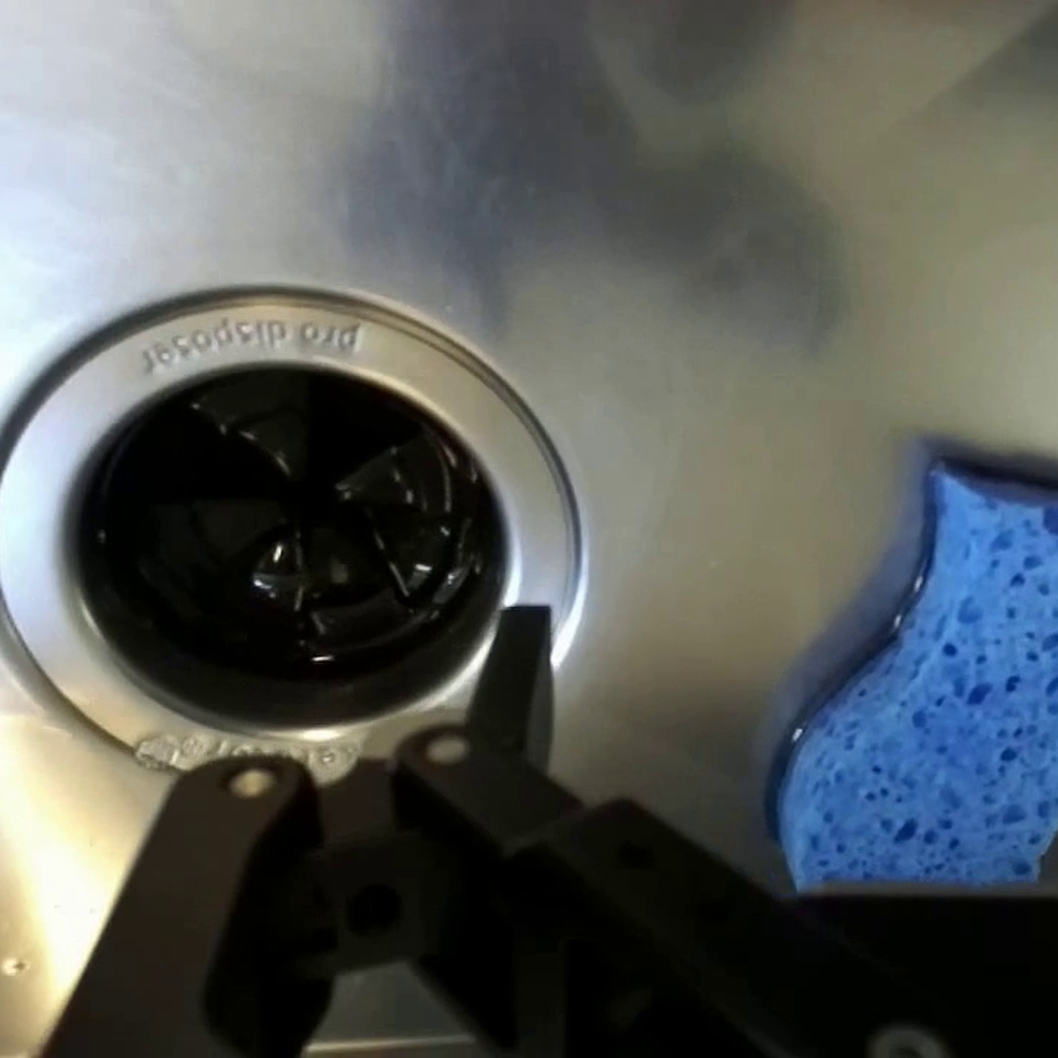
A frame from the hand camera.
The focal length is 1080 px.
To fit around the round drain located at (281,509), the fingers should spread 11.5 centimeters.
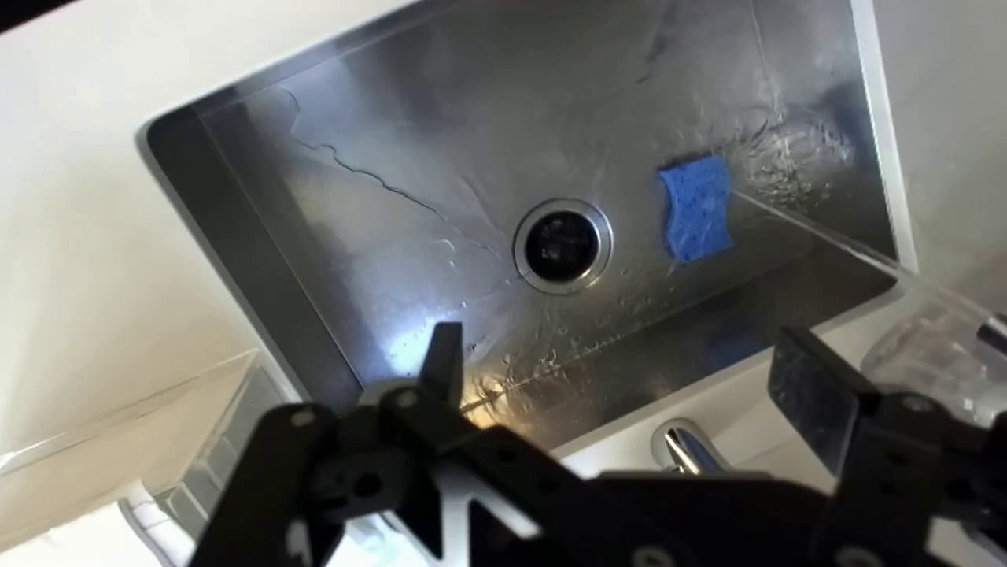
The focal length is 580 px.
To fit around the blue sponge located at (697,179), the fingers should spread 6.3 centimeters.
